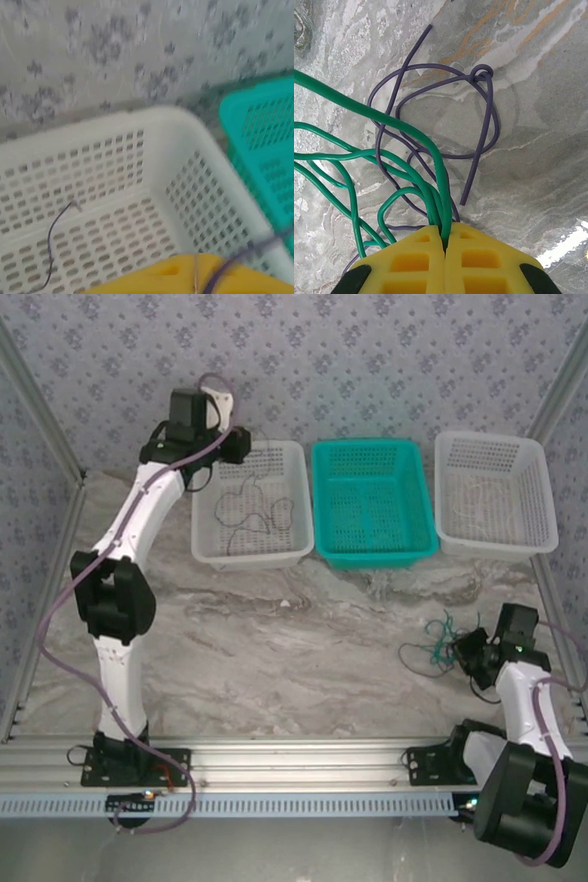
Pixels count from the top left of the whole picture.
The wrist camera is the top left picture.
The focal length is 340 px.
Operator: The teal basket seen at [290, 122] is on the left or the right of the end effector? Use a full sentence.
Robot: To bring the tool in line with the teal basket seen at [290, 122], nudge it right.
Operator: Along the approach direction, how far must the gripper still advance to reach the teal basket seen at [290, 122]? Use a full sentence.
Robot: In the pointing direction, the distance still to close between the jaws and the teal basket seen at [290, 122] is 33.6 cm.
